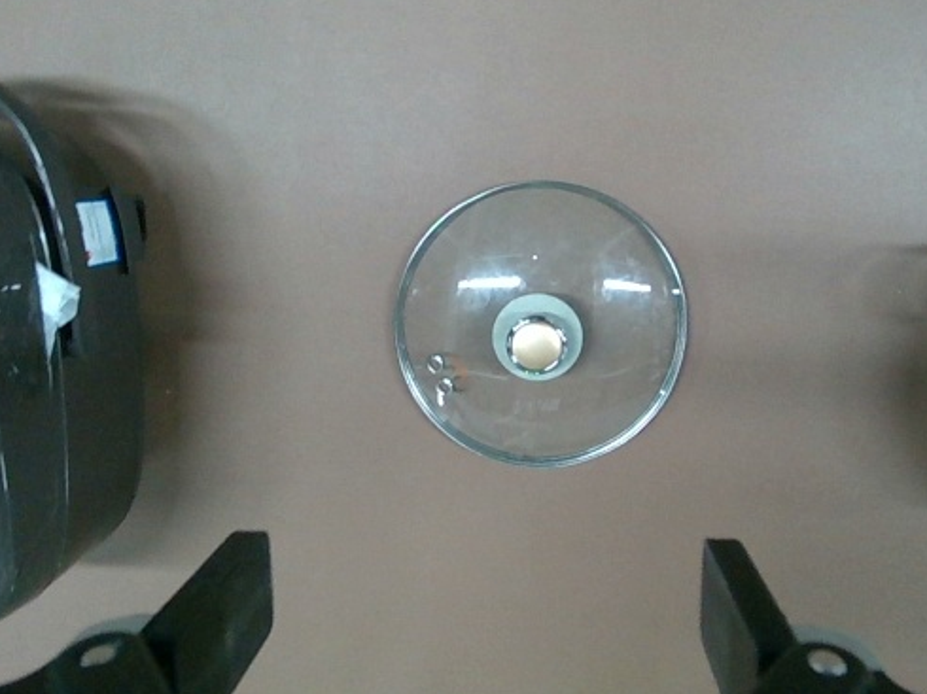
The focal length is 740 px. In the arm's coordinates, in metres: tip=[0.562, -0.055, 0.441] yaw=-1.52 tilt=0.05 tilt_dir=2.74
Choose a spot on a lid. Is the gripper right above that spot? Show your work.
Lid: at (540, 322)
Where the gripper would land: (533, 309)
Gap right in the picture ≈ 0.006 m
Gap up in the picture ≈ -0.009 m
Picture right, in the arm's axes = (cos(yaw), sin(yaw)) = (cos(-1.52), sin(-1.52)) = (0.051, -0.999)
Picture up, in the arm's axes = (-sin(yaw), cos(yaw)) = (0.999, 0.051)
Move = gap right × picture right + gap up × picture up = 0.006 × (0.051, -0.999) + (-0.009) × (0.999, 0.051) = (-0.009, -0.006) m
New position = tip + move = (0.562, -0.055) + (-0.009, -0.006) = (0.553, -0.061) m
Length of the move = √((-0.009)² + (-0.006)²) = 0.011 m
Lined up (within 0.02 m)? 0.011 < 0.02, so yes
